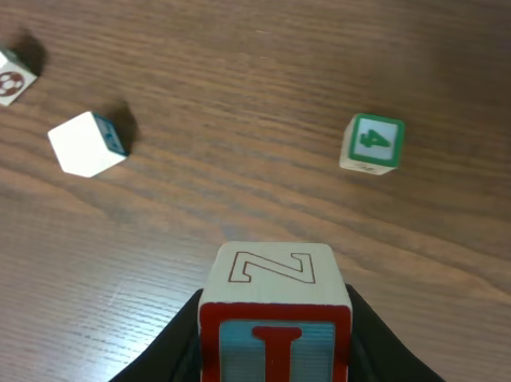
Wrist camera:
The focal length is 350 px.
How far should the jaws open to grab the white block @ (85, 143)?
(A) 20 millimeters
(B) 38 millimeters
(B) 38 millimeters
From where this photo was taken, how far away is the white block @ (85, 143)?
(A) 215 millimeters
(B) 134 millimeters
(C) 346 millimeters
(D) 556 millimeters
(A) 215 millimeters
